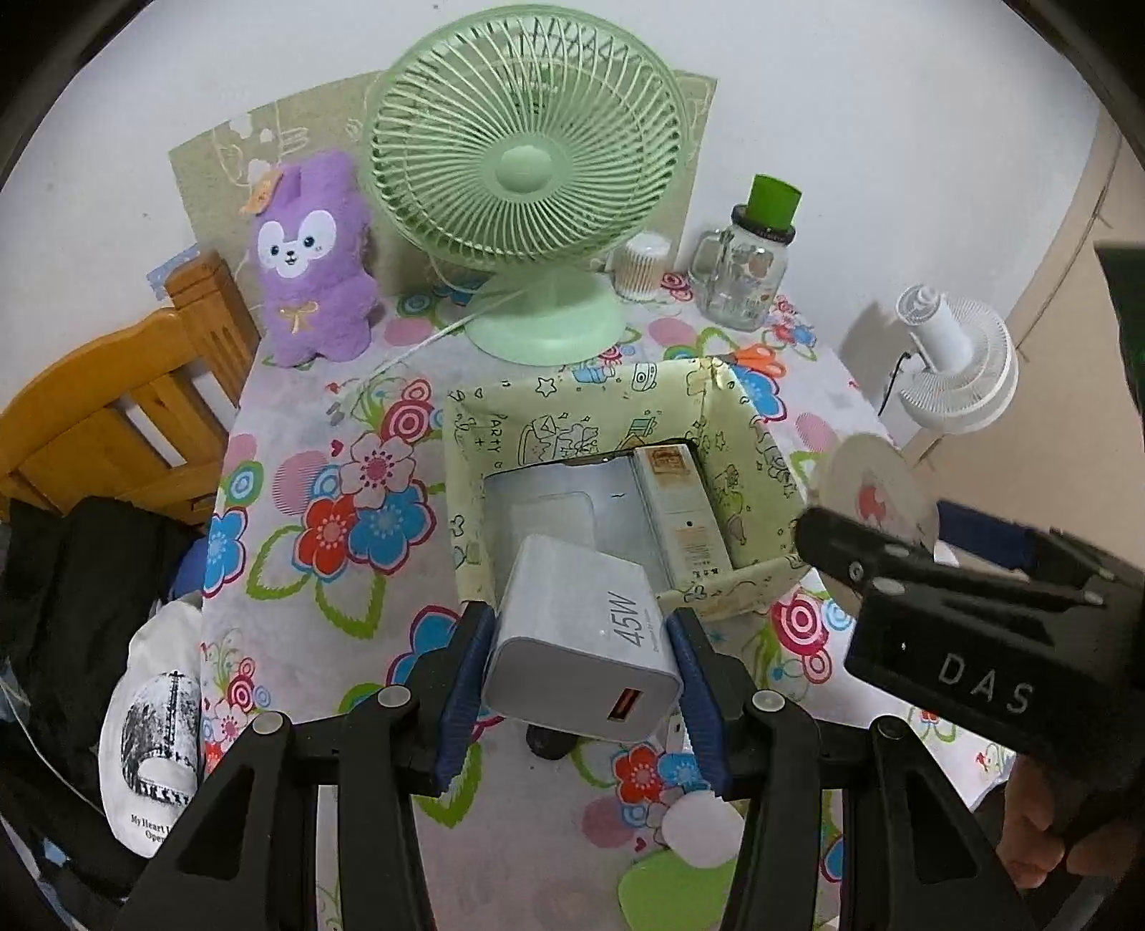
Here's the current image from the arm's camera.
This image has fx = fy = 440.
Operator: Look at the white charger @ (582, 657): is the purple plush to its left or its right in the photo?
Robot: Left.
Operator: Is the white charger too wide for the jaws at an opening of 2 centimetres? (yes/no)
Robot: Yes.
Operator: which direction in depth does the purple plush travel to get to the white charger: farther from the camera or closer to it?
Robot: Closer.
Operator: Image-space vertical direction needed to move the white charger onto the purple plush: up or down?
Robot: Up.
